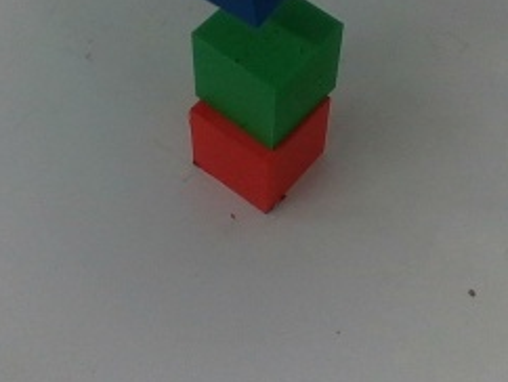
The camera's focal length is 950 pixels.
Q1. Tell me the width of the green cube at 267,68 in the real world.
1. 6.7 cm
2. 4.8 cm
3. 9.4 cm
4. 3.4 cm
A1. 1

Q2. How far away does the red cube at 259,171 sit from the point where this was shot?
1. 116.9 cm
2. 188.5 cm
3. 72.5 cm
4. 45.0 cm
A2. 4

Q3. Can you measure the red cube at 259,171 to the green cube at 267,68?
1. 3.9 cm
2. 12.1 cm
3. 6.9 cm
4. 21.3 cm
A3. 3

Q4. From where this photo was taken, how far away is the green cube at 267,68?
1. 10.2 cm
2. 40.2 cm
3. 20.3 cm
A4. 2

